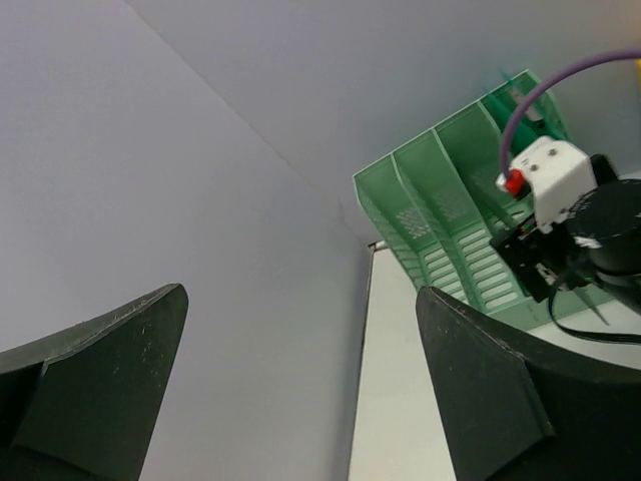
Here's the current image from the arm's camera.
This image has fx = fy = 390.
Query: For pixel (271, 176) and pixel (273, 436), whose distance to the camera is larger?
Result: Pixel (271, 176) is deeper.
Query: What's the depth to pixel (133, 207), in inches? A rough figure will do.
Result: Roughly 21 in.
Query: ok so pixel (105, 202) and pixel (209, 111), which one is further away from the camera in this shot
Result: Pixel (209, 111) sits farther back.
